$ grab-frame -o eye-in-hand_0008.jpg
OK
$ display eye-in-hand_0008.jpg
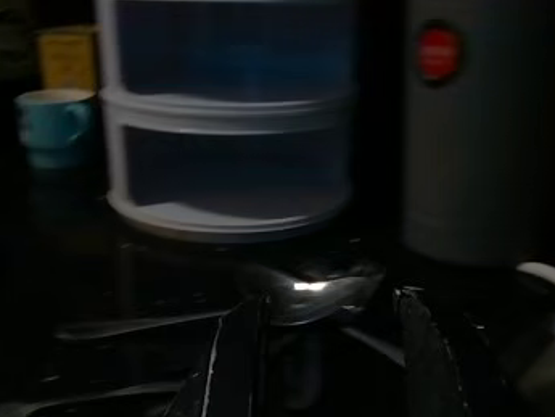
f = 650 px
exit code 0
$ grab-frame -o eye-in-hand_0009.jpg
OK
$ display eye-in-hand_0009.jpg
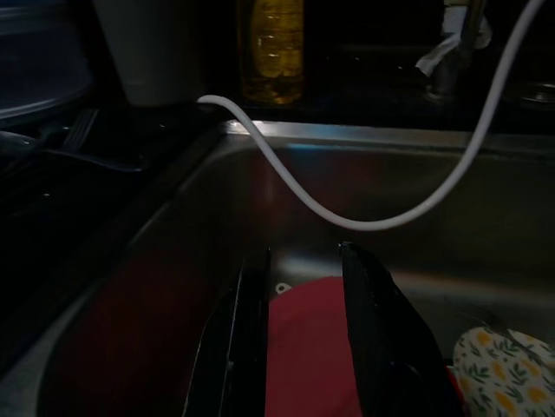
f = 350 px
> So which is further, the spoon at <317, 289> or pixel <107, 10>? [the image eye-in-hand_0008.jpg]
pixel <107, 10>
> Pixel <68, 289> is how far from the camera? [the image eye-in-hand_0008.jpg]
454 mm.
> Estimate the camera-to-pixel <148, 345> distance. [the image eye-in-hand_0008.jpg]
Around 384 mm.
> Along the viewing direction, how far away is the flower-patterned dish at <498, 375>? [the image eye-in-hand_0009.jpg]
The flower-patterned dish at <498, 375> sits about 336 mm away.
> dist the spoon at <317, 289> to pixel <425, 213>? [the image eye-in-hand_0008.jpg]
Somewhere around 130 mm.
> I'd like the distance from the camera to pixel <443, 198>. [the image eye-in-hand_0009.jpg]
372 mm from the camera.
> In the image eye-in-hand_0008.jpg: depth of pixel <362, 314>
Close to 420 mm.
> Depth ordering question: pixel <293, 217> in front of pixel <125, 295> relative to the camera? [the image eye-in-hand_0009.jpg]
no
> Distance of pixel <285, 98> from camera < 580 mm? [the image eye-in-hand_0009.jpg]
yes
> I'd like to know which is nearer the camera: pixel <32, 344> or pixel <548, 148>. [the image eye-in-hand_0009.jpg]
Pixel <32, 344> is nearer.
